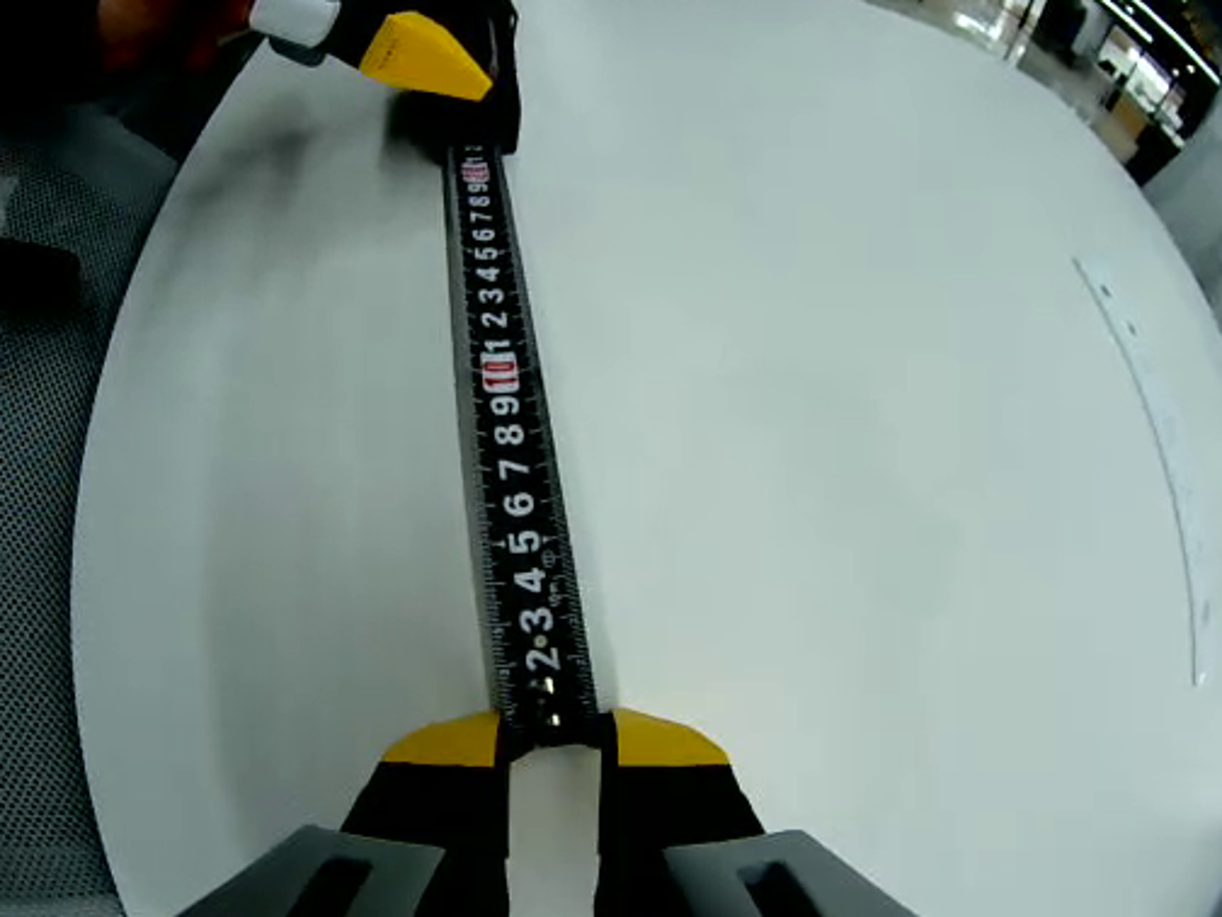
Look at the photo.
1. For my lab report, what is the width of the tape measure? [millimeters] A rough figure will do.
~22 mm
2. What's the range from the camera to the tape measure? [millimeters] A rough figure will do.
~120 mm
